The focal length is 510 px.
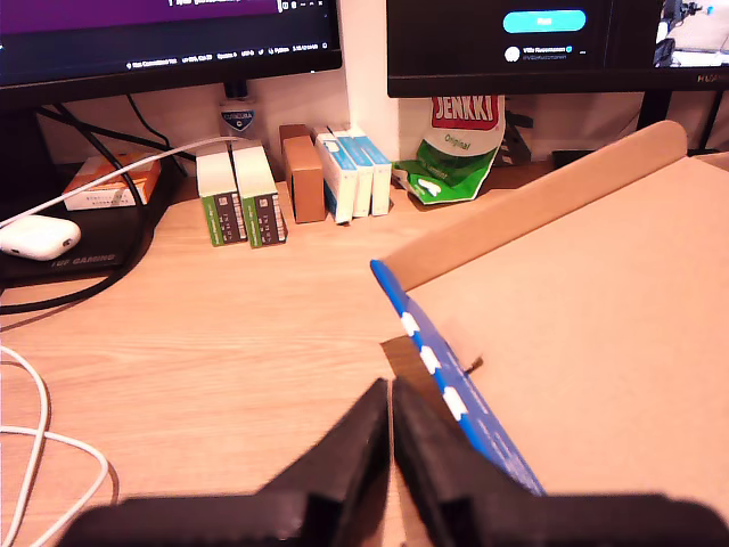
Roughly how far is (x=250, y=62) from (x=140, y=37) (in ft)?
0.298

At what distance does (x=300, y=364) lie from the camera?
334 millimetres

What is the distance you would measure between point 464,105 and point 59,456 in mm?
459

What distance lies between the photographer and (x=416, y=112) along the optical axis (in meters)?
0.570

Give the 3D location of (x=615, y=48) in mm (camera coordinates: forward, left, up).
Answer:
(435, -200, 198)

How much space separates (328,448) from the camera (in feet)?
0.309

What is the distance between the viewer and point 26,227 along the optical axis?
44.1cm

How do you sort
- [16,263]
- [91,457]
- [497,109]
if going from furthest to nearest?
[497,109] → [16,263] → [91,457]

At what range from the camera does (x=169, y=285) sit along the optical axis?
416 mm

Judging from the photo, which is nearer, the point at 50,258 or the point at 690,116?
the point at 50,258

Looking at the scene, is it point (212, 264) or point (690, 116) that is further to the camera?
point (690, 116)

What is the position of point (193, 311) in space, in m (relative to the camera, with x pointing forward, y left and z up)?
(0.386, 0.138, -0.021)

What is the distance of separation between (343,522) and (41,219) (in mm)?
486

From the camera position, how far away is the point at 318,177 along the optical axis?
0.481 m

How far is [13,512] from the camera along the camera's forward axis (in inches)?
9.80

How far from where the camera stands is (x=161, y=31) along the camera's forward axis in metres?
0.431

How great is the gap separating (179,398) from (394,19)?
1.129 feet

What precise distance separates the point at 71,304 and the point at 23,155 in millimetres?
209

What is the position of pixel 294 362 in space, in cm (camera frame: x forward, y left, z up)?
(33.4, 5.4, -5.1)

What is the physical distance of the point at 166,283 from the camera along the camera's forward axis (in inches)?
16.53

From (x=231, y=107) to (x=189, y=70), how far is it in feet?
0.360

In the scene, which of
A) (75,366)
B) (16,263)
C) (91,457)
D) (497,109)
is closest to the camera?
(91,457)

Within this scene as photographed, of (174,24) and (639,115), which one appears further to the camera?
(639,115)
